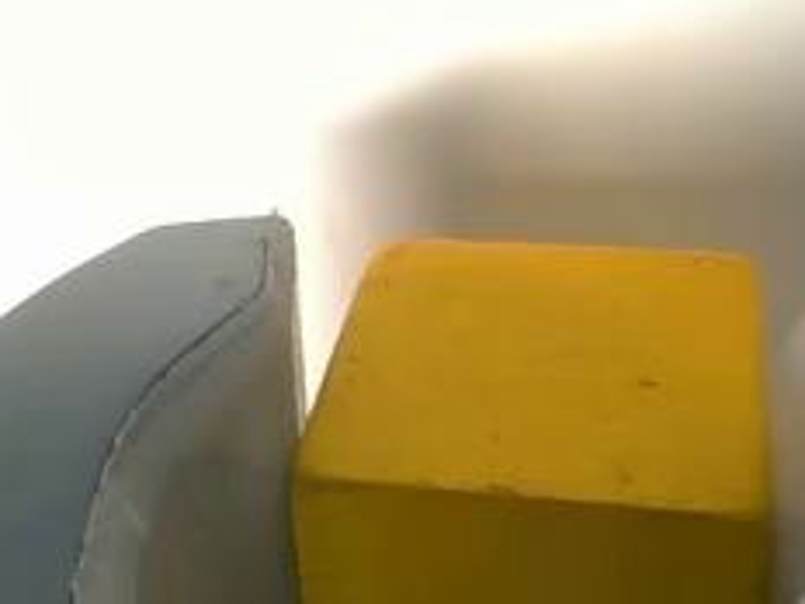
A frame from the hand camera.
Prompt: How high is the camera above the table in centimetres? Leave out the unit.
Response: 16.1

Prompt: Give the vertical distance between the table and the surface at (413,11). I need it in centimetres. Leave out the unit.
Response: 0.0

